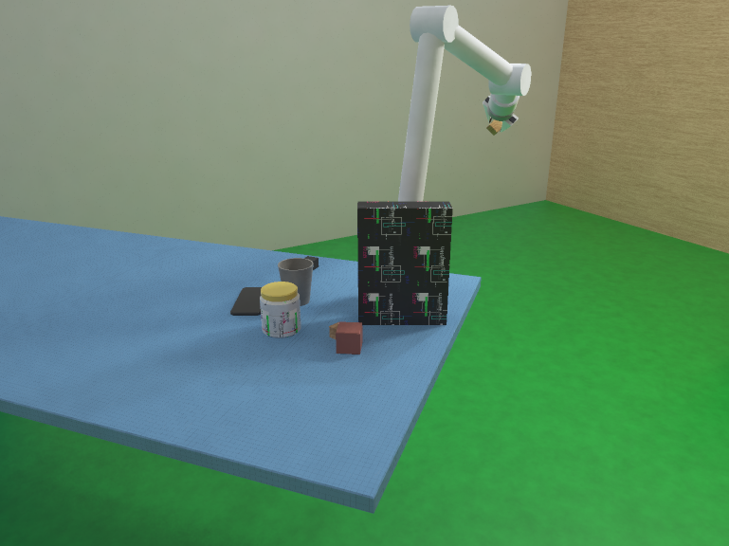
> Tell me: the box at 404,262 or the spot at 724,476, which is nearer the camera?
The box at 404,262.
> From the camera, how far is the spot at 194,300?
Roughly 142 cm.
> Looking at this photo, what's the depth of the cup at 298,276?
Roughly 135 cm.
> Please compare the spot at 165,510 and the spot at 181,374 and say which is nearer to the camera.
The spot at 181,374.
> how far is it the jar at 280,309 to the spot at 165,510
Roughly 102 cm.
> Distance of the jar at 280,309 from camera < 290 cm? Answer yes or no.
Yes.
> farther from camera: the spot at 271,292 or the spot at 564,428?
The spot at 564,428.
> Tell me how far into the scene the block at 349,337 sits, measured from the camera.
Roughly 116 cm.
